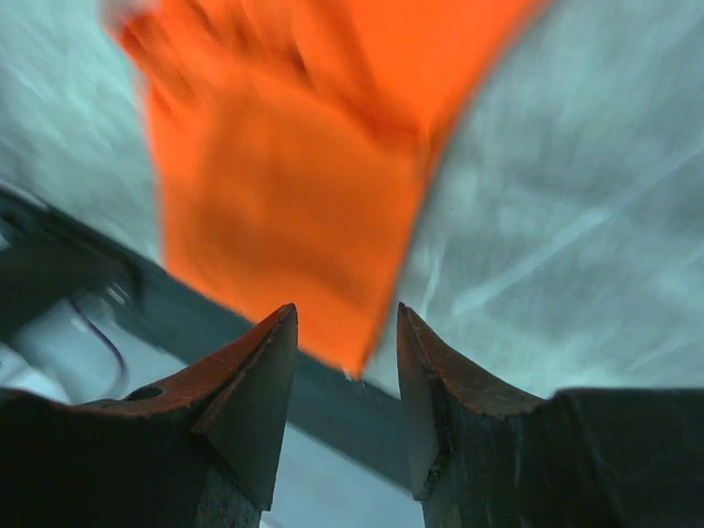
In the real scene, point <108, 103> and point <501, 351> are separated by 299 mm, point to point.
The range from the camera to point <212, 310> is 366 mm.
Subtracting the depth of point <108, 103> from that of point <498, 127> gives -102 mm.
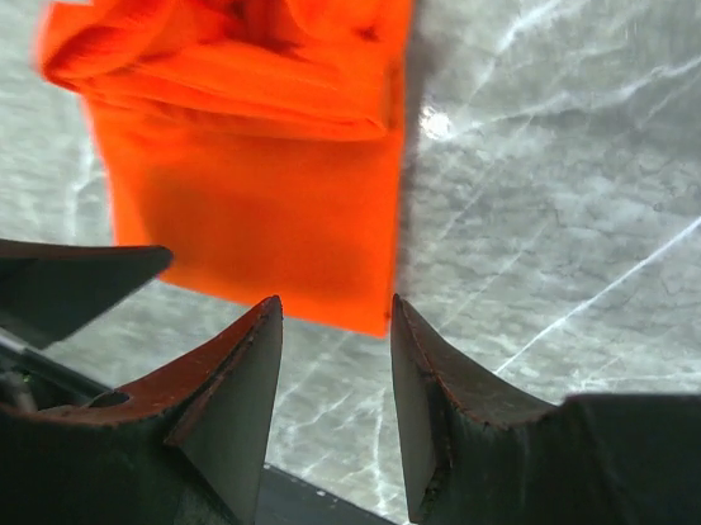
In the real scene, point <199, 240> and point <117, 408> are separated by 218 mm, point to point.
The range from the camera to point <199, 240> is 279 mm.
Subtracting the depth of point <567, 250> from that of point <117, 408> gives -158 mm.
